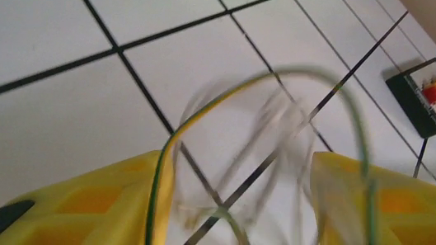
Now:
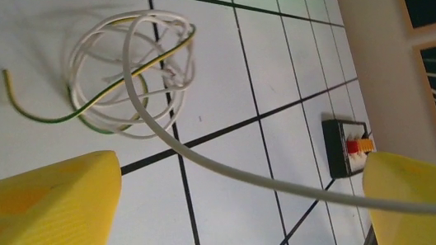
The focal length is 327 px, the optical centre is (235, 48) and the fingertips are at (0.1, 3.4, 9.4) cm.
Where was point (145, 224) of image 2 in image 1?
out of view
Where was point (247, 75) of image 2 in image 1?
[274, 78]
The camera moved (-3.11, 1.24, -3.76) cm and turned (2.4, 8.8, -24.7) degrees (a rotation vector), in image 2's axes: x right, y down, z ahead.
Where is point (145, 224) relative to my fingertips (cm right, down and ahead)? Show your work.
In image 1: out of view, so can't triangulate
Depth by eye ≈ 16.1 cm
Right of the camera = (x - centre x) * depth / focal length = (145 - 235) * 16.1 / 327 = -4.4 cm
Down from the camera = (y - centre y) * depth / focal length = (224 - 48) * 16.1 / 327 = 8.7 cm
Offset = (right, down, depth) - fingertips = (-4.4, 8.7, 16.1) - (0.1, 3.4, 9.4) = (-4.5, 5.3, 6.7) cm
Between the fingers? no
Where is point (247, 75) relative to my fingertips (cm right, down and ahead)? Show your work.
In image 1: (274, 78)
Lens distortion: small
Without the rotation = (274, 78) rotated by (-2.4, -8.8, 24.7) degrees = (206, 94)
Disparity in x = 206 - 247 = -41 px
Pixels from centre = 206 - 235 = -29 px
Depth = (focal length * move right - pixels from centre * move ahead) / disparity = (327 * (-3.11) - (-29) * (-3.76)) / (-41) = (-1016.97 - 109.04) / (-41) = -1126.01 / (-41) = 27.5 cm
Right of the camera = (x - centre x) * depth / focal length = (247 - 235) * 27.5 / 327 = 1.0 cm
Down from the camera = (y - centre y) * depth / focal length = (75 - 48) * 27.5 / 327 = 2.3 cm
Offset = (right, down, depth) - fingertips = (1.0, 2.3, 27.5) - (0.1, 3.4, 9.4) = (0.9, -1.1, 18.1) cm
Between the fingers? no
